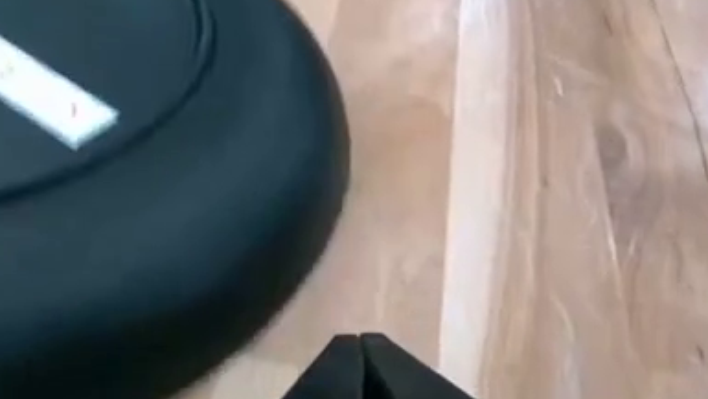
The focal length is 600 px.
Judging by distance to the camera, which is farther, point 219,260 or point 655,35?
point 655,35

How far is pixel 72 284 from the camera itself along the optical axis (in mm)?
97

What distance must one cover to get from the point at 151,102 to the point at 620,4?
0.681 feet

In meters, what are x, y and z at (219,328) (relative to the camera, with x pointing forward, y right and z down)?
(0.113, -0.026, 0.025)

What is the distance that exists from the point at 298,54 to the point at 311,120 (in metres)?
0.023

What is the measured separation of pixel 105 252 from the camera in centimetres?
10.2

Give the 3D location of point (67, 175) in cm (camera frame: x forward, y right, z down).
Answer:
(10.7, -5.4, -0.5)

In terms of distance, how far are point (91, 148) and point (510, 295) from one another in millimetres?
98

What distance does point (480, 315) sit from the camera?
0.448 feet

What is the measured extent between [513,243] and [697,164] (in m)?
0.076

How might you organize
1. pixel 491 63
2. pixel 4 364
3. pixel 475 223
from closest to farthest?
pixel 4 364
pixel 475 223
pixel 491 63

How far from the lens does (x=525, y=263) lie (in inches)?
5.88

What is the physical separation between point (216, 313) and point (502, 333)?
0.064 metres

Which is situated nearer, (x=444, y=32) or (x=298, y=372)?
(x=298, y=372)

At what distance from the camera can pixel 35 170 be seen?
10.6cm

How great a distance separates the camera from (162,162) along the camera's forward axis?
0.116m

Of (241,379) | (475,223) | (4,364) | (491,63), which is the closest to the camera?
(4,364)

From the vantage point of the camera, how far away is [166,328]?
4.12 inches

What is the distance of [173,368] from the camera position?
10.8 cm

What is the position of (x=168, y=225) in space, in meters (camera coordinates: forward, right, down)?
(0.109, -0.035, 0.005)

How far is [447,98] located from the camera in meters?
0.193

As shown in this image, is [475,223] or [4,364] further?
[475,223]
